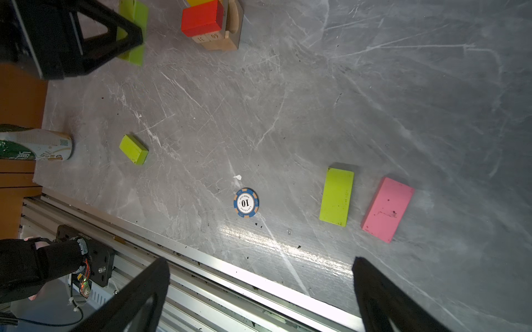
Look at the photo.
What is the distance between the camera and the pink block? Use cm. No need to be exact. 20 centimeters
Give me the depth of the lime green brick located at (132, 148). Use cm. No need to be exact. 35 centimeters
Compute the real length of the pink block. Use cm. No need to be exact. 6 centimeters
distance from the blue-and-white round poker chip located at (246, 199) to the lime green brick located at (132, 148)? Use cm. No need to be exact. 25 centimeters
